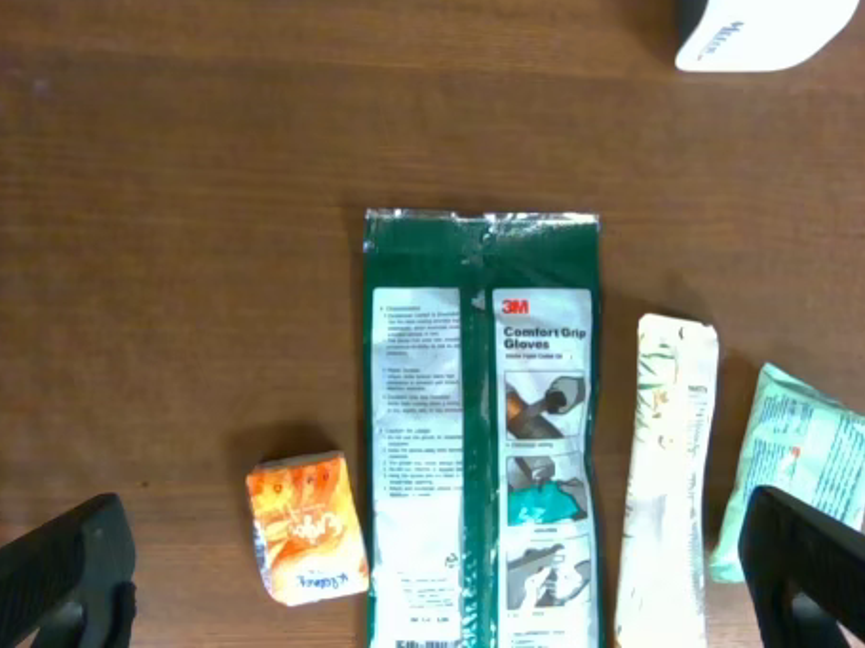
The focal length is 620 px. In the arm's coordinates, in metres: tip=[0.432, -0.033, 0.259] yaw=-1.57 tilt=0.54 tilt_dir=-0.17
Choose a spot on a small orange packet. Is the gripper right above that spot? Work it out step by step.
Small orange packet: at (310, 550)
Going straight down, the gripper lands at: (390, 401)
Gap right in the picture ≈ -0.041 m
Gap up in the picture ≈ -0.078 m
Picture right, in the arm's axes = (cos(yaw), sin(yaw)) = (cos(-1.57), sin(-1.57)) = (0.001, -1.000)
Picture up, in the arm's axes = (-sin(yaw), cos(yaw)) = (1.000, 0.001)
Move = gap right · picture right + gap up · picture up = -0.041 · (0.001, -1.000) + (-0.078) · (1.000, 0.001) = (-0.078, 0.041) m
Goal = tip + move = (0.432, -0.033) + (-0.078, 0.041) = (0.354, 0.008) m
Length of the move = √((-0.078)² + 0.041²) = 0.088 m
Lined up (within 0.02 m)? 0.088 ≥ 0.02, so no
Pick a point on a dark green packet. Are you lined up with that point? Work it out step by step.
Dark green packet: at (480, 284)
Going straight down, the gripper lands at: (390, 401)
Gap right in the picture ≈ 0.051 m
Gap up in the picture ≈ 0.069 m
Picture right, in the arm's axes = (cos(yaw), sin(yaw)) = (cos(-1.57), sin(-1.57)) = (0.001, -1.000)
Picture up, in the arm's axes = (-sin(yaw), cos(yaw)) = (1.000, 0.001)
Move = gap right · picture right + gap up · picture up = 0.051 · (0.001, -1.000) + 0.069 · (1.000, 0.001) = (0.069, -0.051) m
Goal = tip + move = (0.432, -0.033) + (0.069, -0.051) = (0.501, -0.084) m
Length of the move = √(0.069² + (-0.051)²) = 0.086 m
Lined up (within 0.02 m)? 0.086 ≥ 0.02, so no
